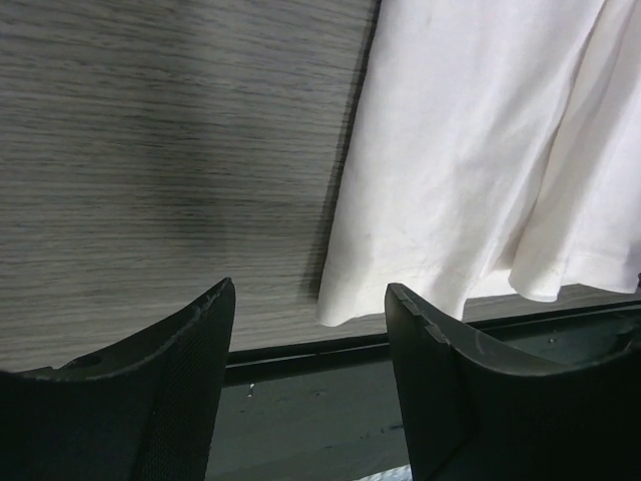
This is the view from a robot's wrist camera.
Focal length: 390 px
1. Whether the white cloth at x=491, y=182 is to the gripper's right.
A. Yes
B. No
A. Yes
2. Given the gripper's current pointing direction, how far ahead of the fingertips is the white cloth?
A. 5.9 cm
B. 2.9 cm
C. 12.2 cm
A. 5.9 cm
